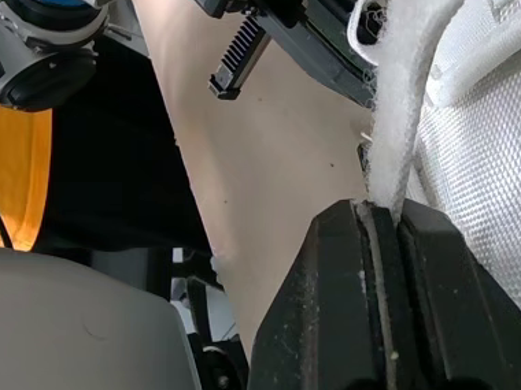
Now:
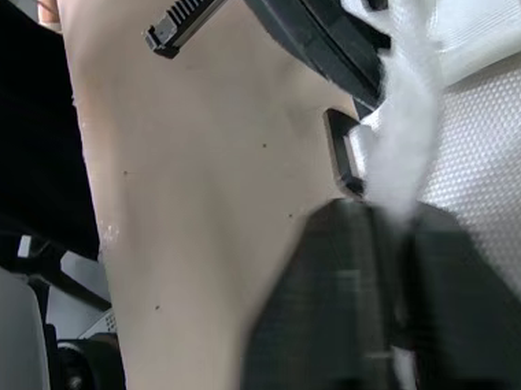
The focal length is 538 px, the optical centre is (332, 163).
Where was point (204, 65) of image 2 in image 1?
[272, 92]
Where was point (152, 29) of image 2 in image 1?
[213, 77]
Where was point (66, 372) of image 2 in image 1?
[214, 373]
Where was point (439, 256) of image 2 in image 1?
on the gripper
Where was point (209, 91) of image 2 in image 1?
[279, 116]
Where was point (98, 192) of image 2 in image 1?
[207, 218]
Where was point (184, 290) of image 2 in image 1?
hidden
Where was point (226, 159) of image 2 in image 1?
[303, 178]
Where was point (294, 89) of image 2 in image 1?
[349, 106]
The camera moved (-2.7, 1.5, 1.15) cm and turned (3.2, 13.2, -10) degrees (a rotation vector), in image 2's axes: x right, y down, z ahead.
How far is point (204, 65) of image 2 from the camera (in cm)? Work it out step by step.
Match in image 1: (272, 92)
Lens distortion: small
Without the rotation = (272, 92) rotated by (-3.2, -13.2, 10) degrees = (154, 99)
Parallax in x = 154 - 204 = -50 px
Pixels from centre = 154 - 332 = -178 px
Depth = (focal length × move right - pixels from centre × move ahead) / parallax = (538 × (-2.7) - (-178) × 1.15) / (-50) = (-1452.6 - (-204.7)) / (-50) = -1247.9 / (-50) = 25.0 cm
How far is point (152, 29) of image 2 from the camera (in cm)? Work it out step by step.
Match in image 1: (213, 77)
Lens distortion: small
Without the rotation = (213, 77) rotated by (-3.2, -13.2, 10) degrees = (92, 70)
Parallax in x = 92 - 152 = -60 px
Pixels from centre = 92 - 332 = -240 px
Depth = (focal length × move right - pixels from centre × move ahead) / parallax = (538 × (-2.7) - (-240) × 1.15) / (-60) = (-1452.6 - (-276)) / (-60) = -1176.6 / (-60) = 19.6 cm
